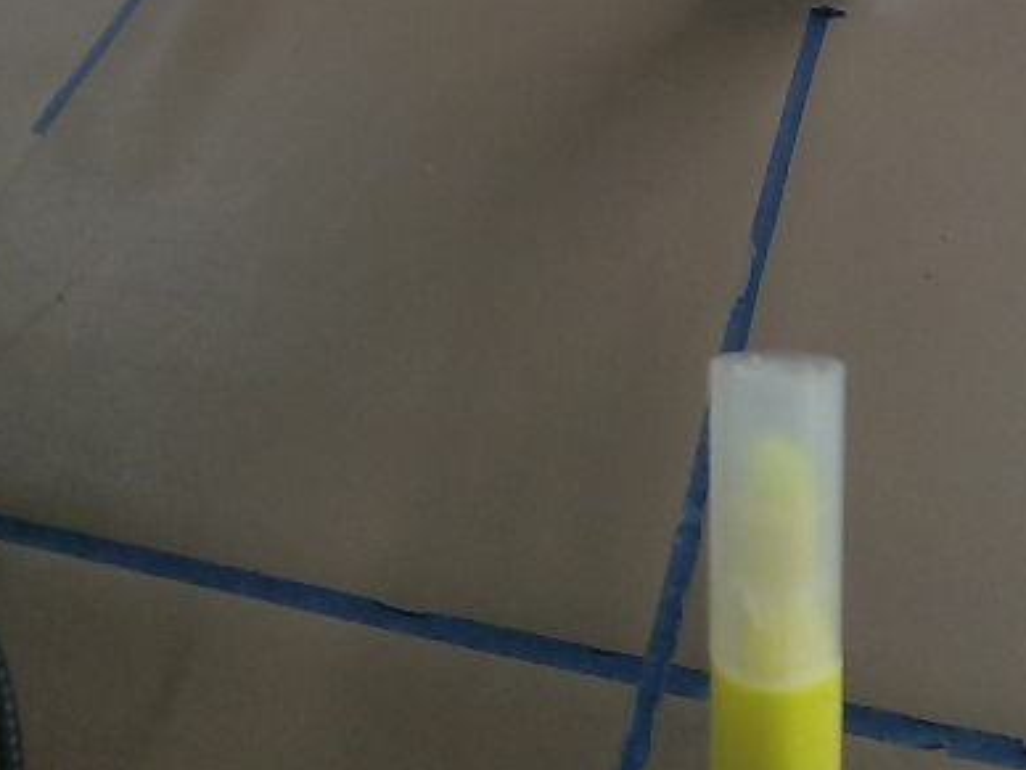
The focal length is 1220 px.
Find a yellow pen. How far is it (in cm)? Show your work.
Position in the image: (778, 403)
Edges: (712, 616), (839, 616)
Size in the image = 839 − 712 = 127 px
True size ≈ 1.5 cm
Distance from the camera = focal length × true size ÷ size in the image = 1220 × 1.5 ÷ 127 = 14.4 cm
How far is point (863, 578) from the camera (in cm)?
44.1
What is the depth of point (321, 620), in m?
0.459
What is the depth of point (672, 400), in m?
0.497
